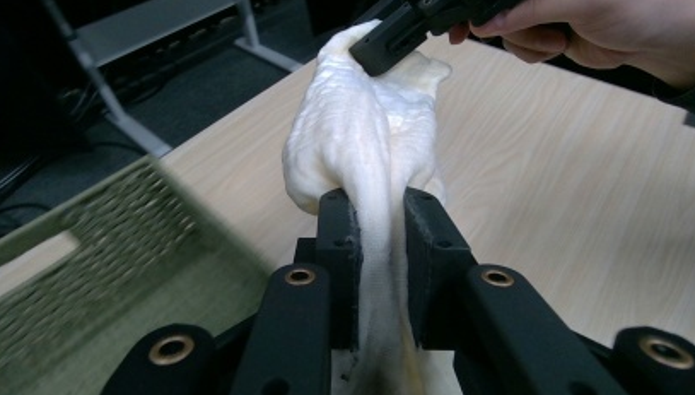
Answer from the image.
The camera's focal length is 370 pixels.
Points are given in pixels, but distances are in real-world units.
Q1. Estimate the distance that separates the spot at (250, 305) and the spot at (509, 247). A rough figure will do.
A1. 26 centimeters or so.

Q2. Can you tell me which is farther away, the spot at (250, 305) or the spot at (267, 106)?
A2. The spot at (267, 106).

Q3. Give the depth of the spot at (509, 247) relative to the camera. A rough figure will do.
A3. Approximately 38 centimeters.

